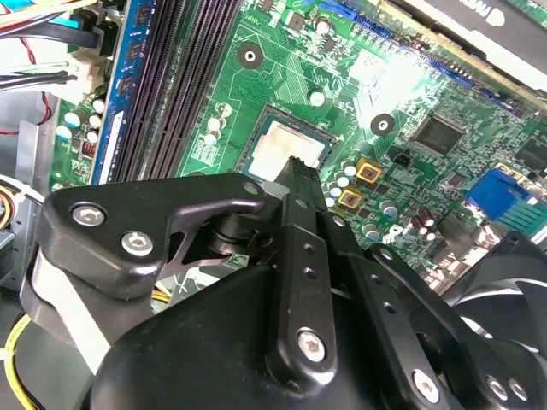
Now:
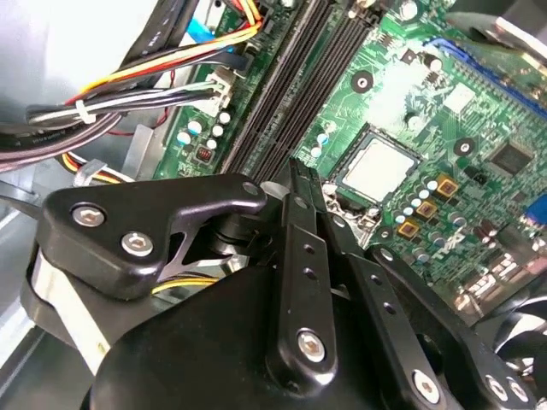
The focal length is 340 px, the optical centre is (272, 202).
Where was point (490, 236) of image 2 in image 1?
[427, 226]
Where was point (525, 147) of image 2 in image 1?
[452, 121]
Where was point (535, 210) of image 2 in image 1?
[474, 194]
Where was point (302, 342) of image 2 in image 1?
on the gripper
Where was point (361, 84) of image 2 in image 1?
[249, 59]
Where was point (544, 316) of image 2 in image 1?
[478, 316]
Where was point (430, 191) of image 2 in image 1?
[350, 178]
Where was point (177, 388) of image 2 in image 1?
on the gripper
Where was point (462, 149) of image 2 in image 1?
[381, 127]
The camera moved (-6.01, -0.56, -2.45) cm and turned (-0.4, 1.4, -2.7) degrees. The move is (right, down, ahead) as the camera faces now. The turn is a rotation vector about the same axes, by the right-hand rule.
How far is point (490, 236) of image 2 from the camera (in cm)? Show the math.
Same point in image 1: (427, 226)
Lens distortion: small
Without the rotation = (427, 226) rotated by (0.4, -1.4, 2.7) degrees = (416, 230)
Parallax in x = 416 - 490 = -74 px
Pixels from centre = 416 - 272 = 144 px
Depth = (focal length × move right - pixels from centre × move ahead) / parallax = (340 × (-6.01) - 144 × (-2.45)) / (-74) = (-2043.4 - (-352.8)) / (-74) = -1690.6 / (-74) = 22.8 cm
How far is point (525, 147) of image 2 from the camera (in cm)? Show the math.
Same point in image 1: (452, 121)
Lens distortion: small
Without the rotation = (452, 121) rotated by (0.4, -1.4, 2.7) degrees = (445, 128)
Parallax in x = 445 - 525 = -80 px
Pixels from centre = 445 - 272 = 173 px
Depth = (focal length × move right - pixels from centre × move ahead) / parallax = (340 × (-6.01) - 173 × (-2.45)) / (-80) = (-2043.4 - (-423.85)) / (-80) = -1619.55 / (-80) = 20.2 cm
